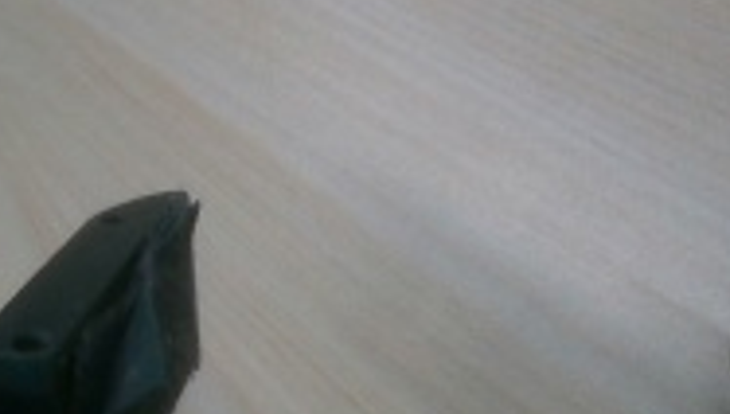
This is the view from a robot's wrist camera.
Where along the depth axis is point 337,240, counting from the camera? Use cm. 15 cm
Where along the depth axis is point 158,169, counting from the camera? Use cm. 17 cm
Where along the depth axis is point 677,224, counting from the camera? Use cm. 13 cm
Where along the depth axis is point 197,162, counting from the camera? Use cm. 17 cm
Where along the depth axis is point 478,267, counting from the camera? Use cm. 14 cm
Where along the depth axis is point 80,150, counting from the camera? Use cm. 18 cm
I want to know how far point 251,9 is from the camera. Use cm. 18 cm
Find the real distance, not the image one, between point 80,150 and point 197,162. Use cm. 3 cm
